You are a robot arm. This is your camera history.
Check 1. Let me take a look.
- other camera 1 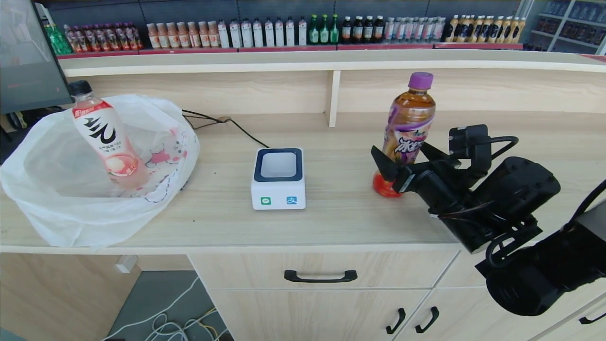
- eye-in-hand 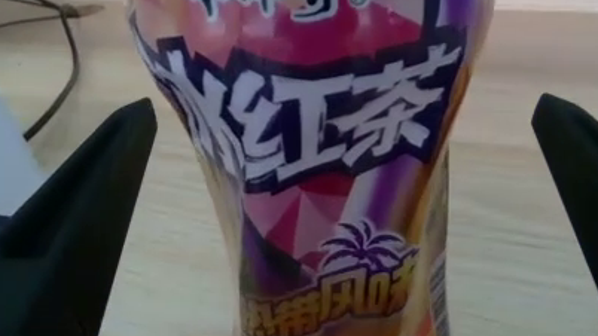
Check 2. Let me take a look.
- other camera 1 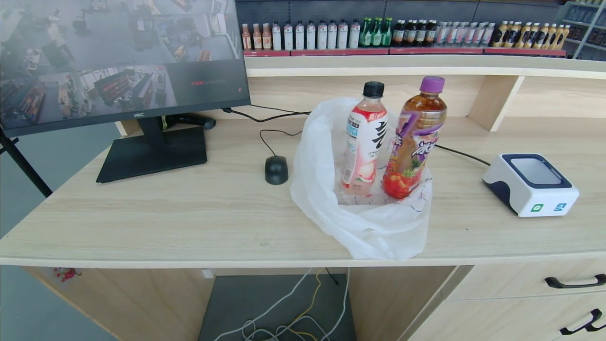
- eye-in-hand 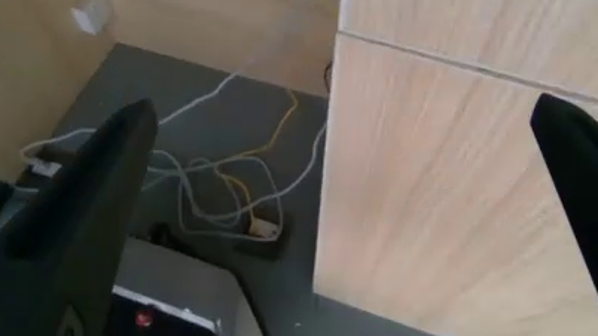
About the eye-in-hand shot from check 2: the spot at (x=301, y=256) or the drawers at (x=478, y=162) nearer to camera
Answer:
The drawers at (x=478, y=162).
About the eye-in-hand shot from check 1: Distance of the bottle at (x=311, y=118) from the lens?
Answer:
6.3 centimeters.
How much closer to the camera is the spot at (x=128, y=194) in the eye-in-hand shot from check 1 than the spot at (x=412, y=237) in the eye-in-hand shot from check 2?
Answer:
48.9 centimeters.
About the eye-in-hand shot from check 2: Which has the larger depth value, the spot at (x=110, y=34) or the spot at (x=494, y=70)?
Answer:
The spot at (x=110, y=34).
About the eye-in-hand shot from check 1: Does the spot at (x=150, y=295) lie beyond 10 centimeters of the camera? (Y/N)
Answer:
Y.
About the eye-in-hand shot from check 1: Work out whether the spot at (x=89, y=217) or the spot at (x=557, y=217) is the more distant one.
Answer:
The spot at (x=557, y=217).
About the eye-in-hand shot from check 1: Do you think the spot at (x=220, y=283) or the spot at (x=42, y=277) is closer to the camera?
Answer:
The spot at (x=42, y=277).
